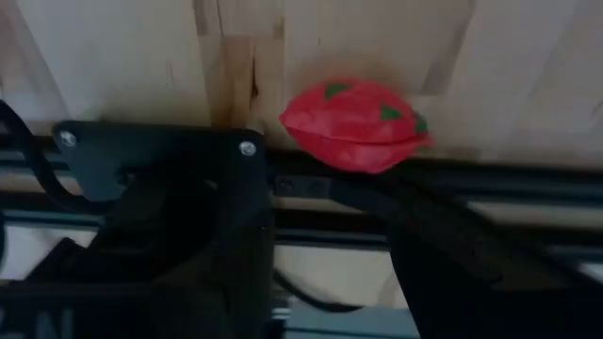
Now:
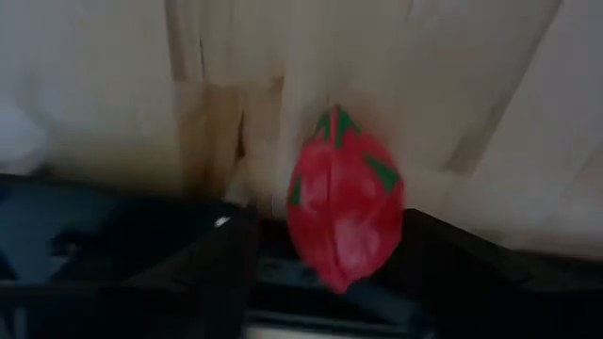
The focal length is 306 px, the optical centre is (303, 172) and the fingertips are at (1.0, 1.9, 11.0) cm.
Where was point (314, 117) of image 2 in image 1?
[310, 56]
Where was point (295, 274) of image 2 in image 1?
[305, 187]
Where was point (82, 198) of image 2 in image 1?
[138, 134]
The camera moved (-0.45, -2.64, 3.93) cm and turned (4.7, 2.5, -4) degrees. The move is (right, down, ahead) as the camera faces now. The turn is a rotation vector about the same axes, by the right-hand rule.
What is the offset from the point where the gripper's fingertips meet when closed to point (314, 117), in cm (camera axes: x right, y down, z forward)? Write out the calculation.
In image 1: (310, 56)
Lens distortion: small
Corrected for the turn = (310, 56) rotated by (-4.7, -2.5, 4) degrees = (304, 84)
Shift in y = 84 - 117 = -33 px
Pixels from centre = 84 - 172 = -88 px
Depth = (focal length × move down - pixels from centre × move ahead) / shift = (306 × (-2.64) - (-88) × 3.93) / (-33) = (-807.84 - (-345.84)) / (-33) = -462 / (-33) = 14.0 cm
Right of the camera = (x - centre x) × depth / focal length = (314 - 303) × 14.0 / 306 = 0.5 cm
Down from the camera = (y - centre y) × depth / focal length = (117 - 172) × 14.0 / 306 = -2.5 cm
From the fingertips = (right, down, depth) - fingertips = (0.5, -2.5, 14.0) - (1.0, 1.9, 11.0) = (-0.5, -4.4, 3.0) cm
If I closed now, would that point be between the fingertips? no
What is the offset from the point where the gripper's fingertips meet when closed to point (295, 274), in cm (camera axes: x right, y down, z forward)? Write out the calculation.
In image 1: (305, 187)
Lens distortion: small
Corrected for the turn = (305, 187) rotated by (-4.7, -2.5, 4) degrees = (290, 212)
Shift in y = 212 - 274 = -62 px
Pixels from centre = 212 - 172 = 40 px
Depth = (focal length × move down - pixels from centre × move ahead) / shift = (306 × (-2.64) - 40 × 3.93) / (-62) = (-807.84 - 157.2) / (-62) = -965.04 / (-62) = 15.6 cm
Right of the camera = (x - centre x) × depth / focal length = (295 - 303) × 15.6 / 306 = -0.4 cm
Down from the camera = (y - centre y) × depth / focal length = (274 - 172) × 15.6 / 306 = 5.2 cm
From the fingertips = (right, down, depth) - fingertips = (-0.4, 5.2, 15.6) - (1.0, 1.9, 11.0) = (-1.4, 3.3, 4.6) cm
If I closed now, would that point be between the fingertips? no
